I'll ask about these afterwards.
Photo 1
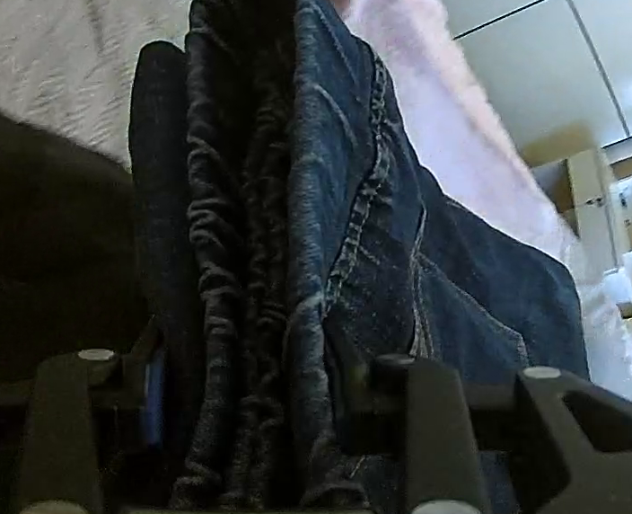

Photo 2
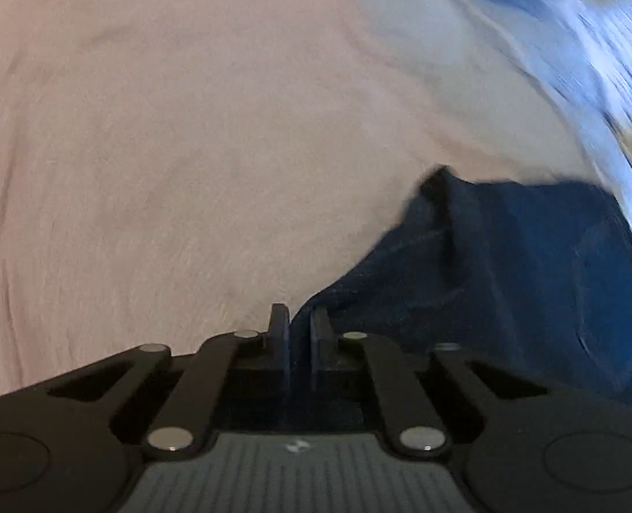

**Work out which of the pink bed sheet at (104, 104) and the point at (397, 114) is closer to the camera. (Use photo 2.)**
The pink bed sheet at (104, 104).

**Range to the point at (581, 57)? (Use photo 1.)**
Approximately 229.5 cm.

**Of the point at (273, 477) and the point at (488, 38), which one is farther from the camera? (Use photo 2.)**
The point at (488, 38).

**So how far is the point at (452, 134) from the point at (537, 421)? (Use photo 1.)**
Approximately 80.5 cm.

